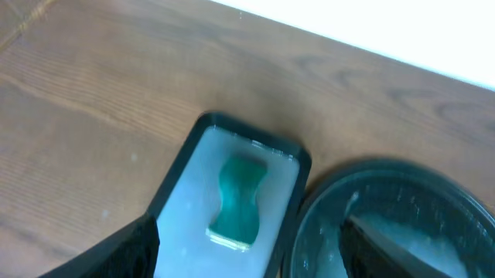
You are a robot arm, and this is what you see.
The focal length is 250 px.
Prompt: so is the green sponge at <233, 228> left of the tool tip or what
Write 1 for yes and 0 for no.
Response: 1

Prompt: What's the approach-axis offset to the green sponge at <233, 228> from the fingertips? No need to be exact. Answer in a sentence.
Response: Looking down the gripper's axis, the fingertips are behind the green sponge at <233, 228> by 18 centimetres.

